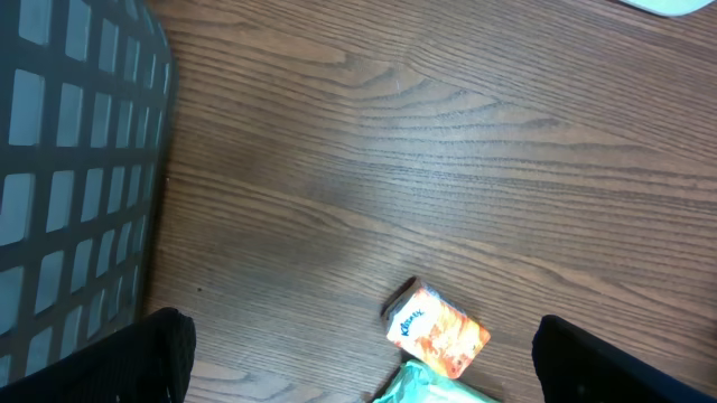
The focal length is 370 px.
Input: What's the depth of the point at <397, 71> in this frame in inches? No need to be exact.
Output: Around 12 inches.
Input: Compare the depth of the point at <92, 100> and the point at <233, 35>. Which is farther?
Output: The point at <233, 35>.
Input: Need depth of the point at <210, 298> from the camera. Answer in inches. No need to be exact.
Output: Around 12 inches.
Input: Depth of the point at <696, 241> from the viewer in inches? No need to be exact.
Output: Around 13 inches.
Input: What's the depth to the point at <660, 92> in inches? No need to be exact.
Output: Around 12 inches.
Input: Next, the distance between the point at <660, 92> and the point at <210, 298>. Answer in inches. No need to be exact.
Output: Around 17 inches.
